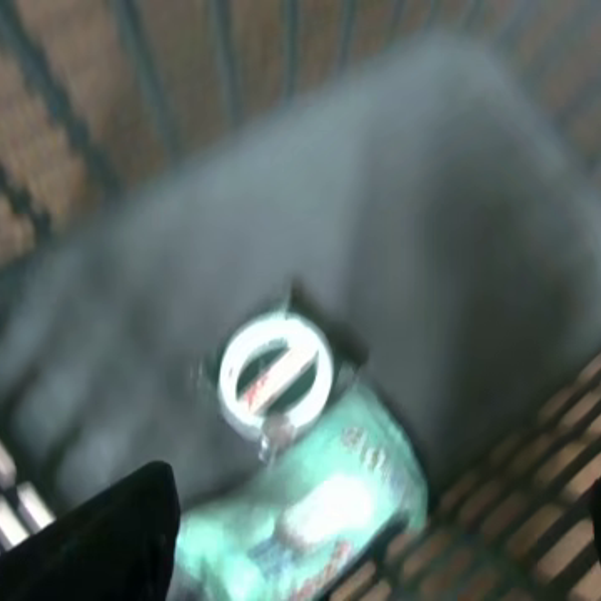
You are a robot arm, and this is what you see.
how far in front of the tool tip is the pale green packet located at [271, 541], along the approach The pale green packet located at [271, 541] is 4.2 in ahead.
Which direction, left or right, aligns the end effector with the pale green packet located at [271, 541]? Left, judging by the image.
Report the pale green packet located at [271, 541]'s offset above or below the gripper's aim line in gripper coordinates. The gripper's vertical error to the pale green packet located at [271, 541], expressed in its own frame, is 5.6 in down.
